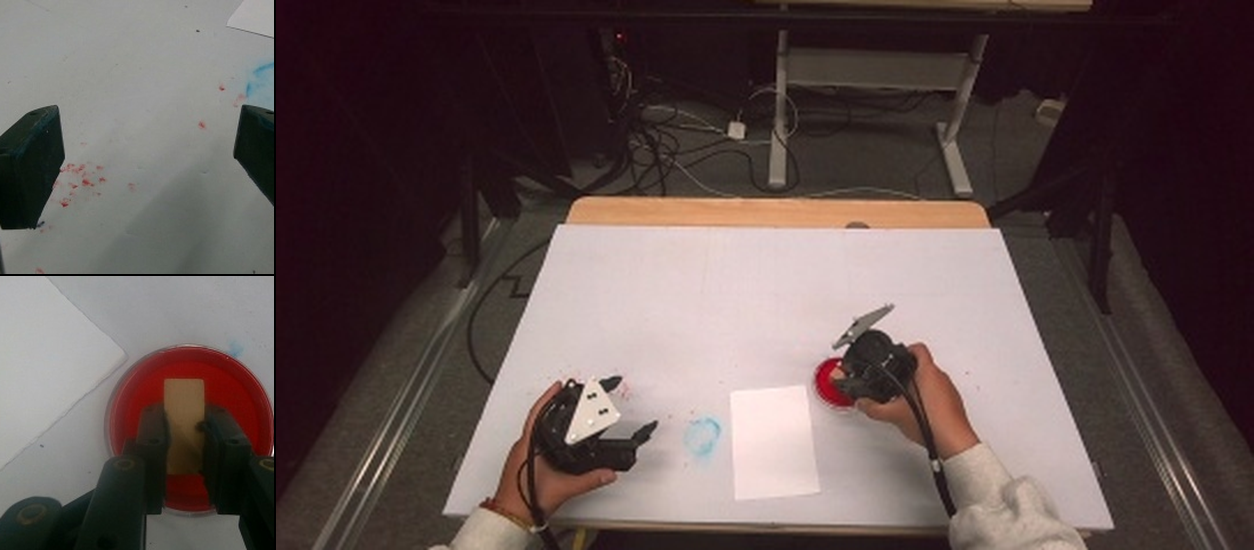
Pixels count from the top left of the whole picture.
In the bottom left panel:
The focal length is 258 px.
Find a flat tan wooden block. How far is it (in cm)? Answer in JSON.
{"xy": [184, 402], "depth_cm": 9.3}
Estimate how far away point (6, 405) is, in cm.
12.8
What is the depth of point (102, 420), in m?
0.13
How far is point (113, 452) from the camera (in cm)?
11.5
